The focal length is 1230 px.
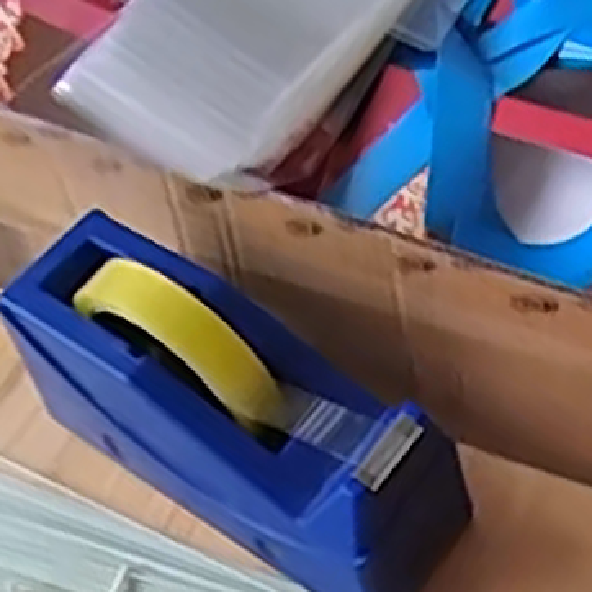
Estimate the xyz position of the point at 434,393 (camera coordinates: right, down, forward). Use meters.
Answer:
(0.065, 0.045, 0.572)

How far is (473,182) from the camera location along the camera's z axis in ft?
1.85

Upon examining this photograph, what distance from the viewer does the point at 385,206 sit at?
56.3 centimetres

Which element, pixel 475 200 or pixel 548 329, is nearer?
pixel 548 329

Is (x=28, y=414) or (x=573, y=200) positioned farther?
(x=28, y=414)

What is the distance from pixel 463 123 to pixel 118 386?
19.9 cm

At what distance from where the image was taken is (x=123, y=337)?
512 millimetres

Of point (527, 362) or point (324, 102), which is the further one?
point (324, 102)

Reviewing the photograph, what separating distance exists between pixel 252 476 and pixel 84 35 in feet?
0.82

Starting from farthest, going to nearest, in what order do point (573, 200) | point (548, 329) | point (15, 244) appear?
point (15, 244) → point (573, 200) → point (548, 329)

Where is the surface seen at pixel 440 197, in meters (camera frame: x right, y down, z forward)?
(0.066, -0.045, 0.556)

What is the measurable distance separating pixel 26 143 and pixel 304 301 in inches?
6.19

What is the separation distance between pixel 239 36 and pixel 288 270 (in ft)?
0.37

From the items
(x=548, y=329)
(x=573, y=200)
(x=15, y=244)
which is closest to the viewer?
(x=548, y=329)

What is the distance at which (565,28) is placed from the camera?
1.861 ft

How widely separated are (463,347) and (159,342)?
0.13 meters

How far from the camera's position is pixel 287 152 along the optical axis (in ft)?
1.85

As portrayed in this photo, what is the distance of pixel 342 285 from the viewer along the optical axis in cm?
55.4

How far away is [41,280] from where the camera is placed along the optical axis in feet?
1.76

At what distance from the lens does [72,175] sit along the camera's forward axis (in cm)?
60.2

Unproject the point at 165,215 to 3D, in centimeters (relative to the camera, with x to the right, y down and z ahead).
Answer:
(-6.1, -3.9, 58.8)

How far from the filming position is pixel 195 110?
56.8 cm

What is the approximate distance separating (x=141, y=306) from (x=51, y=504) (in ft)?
0.44
